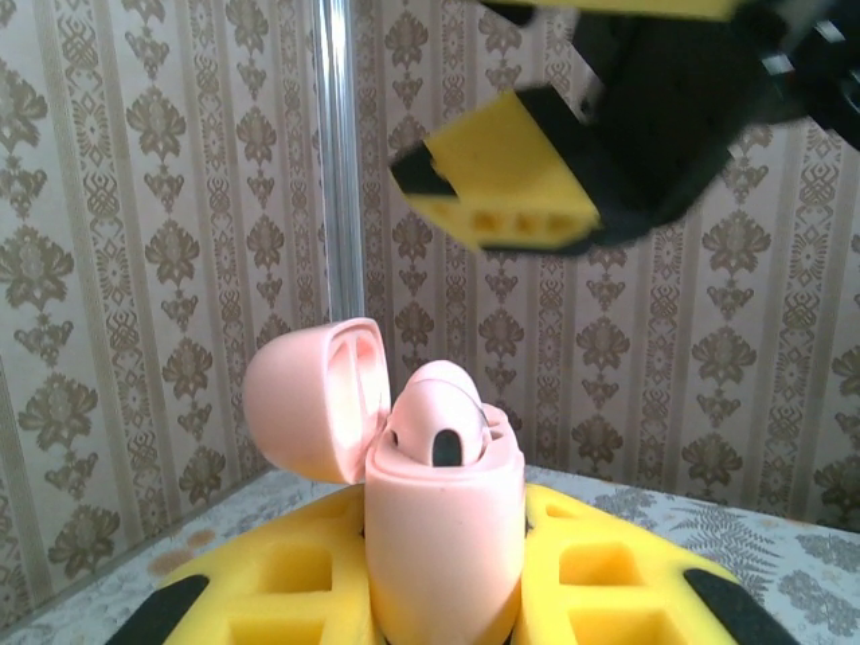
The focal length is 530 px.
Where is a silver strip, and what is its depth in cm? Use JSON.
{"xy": [329, 53], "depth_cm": 74.9}
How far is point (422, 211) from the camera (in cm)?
15.4
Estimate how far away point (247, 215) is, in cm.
66.9
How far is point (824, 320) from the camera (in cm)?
56.5
